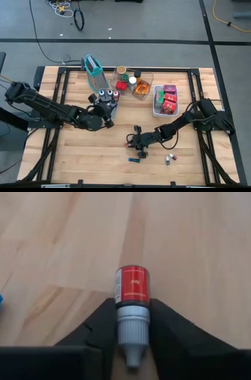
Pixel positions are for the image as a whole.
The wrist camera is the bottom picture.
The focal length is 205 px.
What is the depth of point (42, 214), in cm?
15.7
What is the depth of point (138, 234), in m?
0.141
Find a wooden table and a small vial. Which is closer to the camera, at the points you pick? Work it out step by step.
Wooden table: at (218, 251), depth ≈ 13.0 cm
Small vial: at (133, 298), depth ≈ 9.5 cm
Comparison: 9.5 < 13.0
Closer to the camera: small vial
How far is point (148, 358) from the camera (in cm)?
9.5
